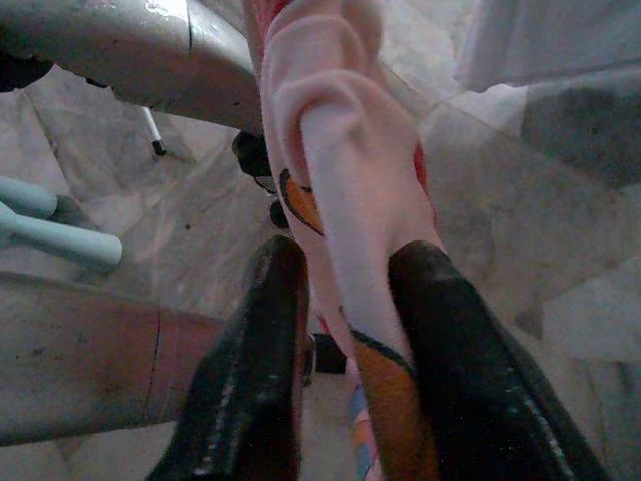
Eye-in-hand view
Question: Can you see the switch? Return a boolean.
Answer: False

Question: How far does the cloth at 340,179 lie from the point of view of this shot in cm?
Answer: 7.7 centimeters.

